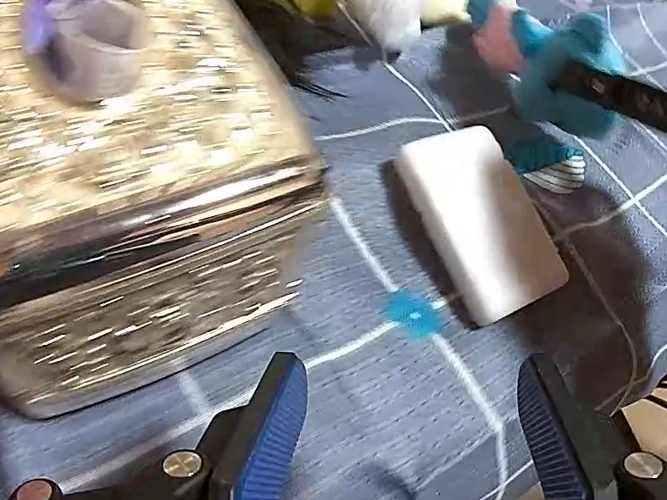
What's the as-the-crow-flies distance from the ornate gold tissue box @ (110, 158) to the grey-blue checked tablecloth @ (424, 396)?
15.6 centimeters

What depth would a depth sensor at the camera report for the grey-blue checked tablecloth @ (424, 396)?
21.2 centimeters

The length of the flat white rectangular block @ (479, 218) is what?
9.6 centimeters

